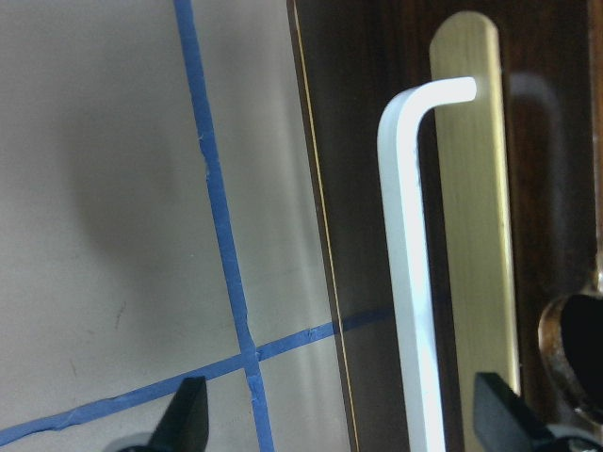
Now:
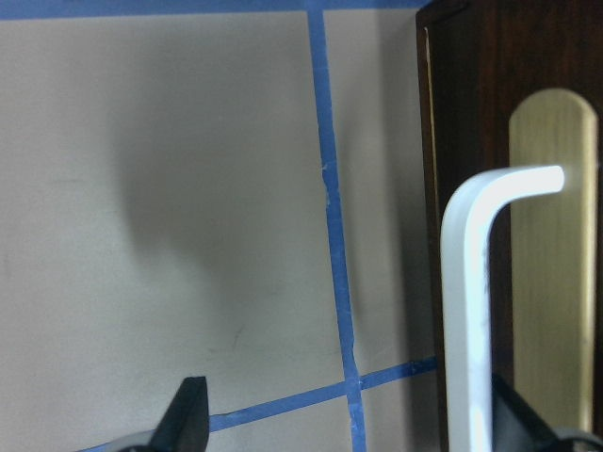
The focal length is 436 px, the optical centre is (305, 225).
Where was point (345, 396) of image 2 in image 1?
[242, 369]
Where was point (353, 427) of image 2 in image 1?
[253, 399]
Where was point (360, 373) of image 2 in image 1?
[256, 344]
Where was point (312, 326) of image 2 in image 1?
[201, 300]
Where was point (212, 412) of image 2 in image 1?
[99, 398]
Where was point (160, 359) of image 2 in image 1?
[34, 345]
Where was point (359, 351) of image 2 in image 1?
[253, 322]
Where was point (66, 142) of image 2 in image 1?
out of view
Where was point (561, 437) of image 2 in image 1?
on the gripper
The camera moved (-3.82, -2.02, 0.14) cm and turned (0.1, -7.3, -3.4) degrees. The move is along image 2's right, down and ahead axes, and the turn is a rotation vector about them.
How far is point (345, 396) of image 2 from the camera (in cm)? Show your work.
In image 1: (242, 369)
Lens distortion: small
With the camera's turn undone = (242, 369) rotated by (-0.1, 7.3, 3.4) degrees = (290, 366)
Shift in x = 290 - 345 = -55 px
Pixels from centre = 290 - 305 = -15 px
Depth = (focal length · move right - pixels from centre · move ahead) / shift = (436 · (-3.82) - (-15) · 0.14) / (-55) = (-1665.52 - (-2.1)) / (-55) = -1663.42 / (-55) = 30.2 cm
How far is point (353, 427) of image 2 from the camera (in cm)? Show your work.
In image 1: (253, 399)
Lens distortion: small
With the camera's turn undone = (253, 399) rotated by (-0.1, 7.3, 3.4) degrees = (299, 397)
Shift in x = 299 - 353 = -54 px
Pixels from centre = 299 - 305 = -6 px
Depth = (focal length · move right - pixels from centre · move ahead) / shift = (436 · (-3.82) - (-6) · 0.14) / (-54) = (-1665.52 - (-0.84)) / (-54) = -1664.68 / (-54) = 30.8 cm
